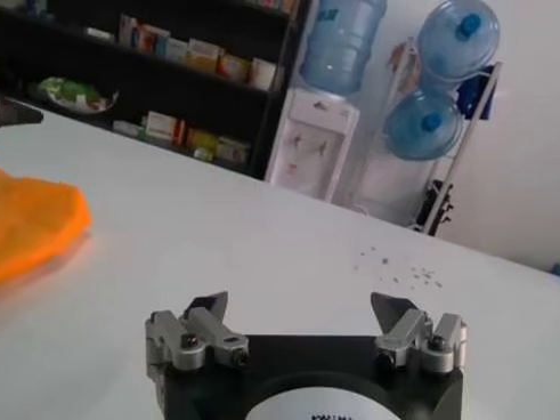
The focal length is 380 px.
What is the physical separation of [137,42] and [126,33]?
76 mm

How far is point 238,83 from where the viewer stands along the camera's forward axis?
62.34 inches

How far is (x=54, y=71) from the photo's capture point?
1970mm

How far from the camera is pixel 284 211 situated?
544 millimetres

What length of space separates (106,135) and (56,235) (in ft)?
1.23

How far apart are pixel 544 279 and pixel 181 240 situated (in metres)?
0.55

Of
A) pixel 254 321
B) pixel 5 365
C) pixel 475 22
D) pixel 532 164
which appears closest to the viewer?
pixel 5 365

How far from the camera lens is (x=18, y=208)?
33.4cm

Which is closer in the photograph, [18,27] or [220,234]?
[220,234]

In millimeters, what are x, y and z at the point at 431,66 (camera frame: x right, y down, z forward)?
(554, -521, 1374)

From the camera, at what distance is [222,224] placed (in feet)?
1.50

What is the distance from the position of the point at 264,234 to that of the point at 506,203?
1.78 metres

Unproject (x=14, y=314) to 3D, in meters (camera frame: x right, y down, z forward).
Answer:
(-0.179, 0.070, 0.253)

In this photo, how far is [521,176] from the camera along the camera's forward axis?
5.833 ft

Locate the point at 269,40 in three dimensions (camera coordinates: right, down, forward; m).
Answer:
(-0.047, -0.781, 1.750)

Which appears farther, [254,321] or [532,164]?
[532,164]

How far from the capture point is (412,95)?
149.8 cm

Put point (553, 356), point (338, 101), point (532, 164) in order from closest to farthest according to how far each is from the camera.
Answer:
point (553, 356) → point (338, 101) → point (532, 164)

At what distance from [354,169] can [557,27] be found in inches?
39.73

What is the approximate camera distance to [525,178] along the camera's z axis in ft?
5.83

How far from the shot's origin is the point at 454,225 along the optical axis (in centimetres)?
191.0

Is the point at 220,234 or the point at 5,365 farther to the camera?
the point at 220,234

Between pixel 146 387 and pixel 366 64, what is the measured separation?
1666mm
